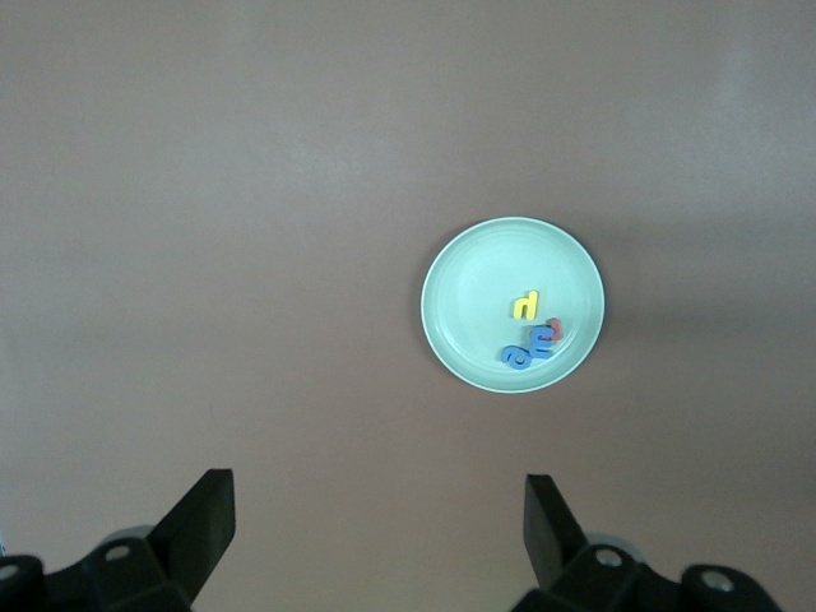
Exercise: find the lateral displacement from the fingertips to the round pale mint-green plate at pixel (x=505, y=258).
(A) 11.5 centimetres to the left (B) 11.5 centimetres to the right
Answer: (B) 11.5 centimetres to the right
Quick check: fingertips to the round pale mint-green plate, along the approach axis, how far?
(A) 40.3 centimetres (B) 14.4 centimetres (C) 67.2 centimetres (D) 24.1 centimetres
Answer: (A) 40.3 centimetres
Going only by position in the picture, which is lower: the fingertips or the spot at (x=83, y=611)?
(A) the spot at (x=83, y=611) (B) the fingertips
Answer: (A) the spot at (x=83, y=611)
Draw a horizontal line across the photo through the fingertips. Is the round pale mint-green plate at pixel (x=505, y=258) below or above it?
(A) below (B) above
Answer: (B) above
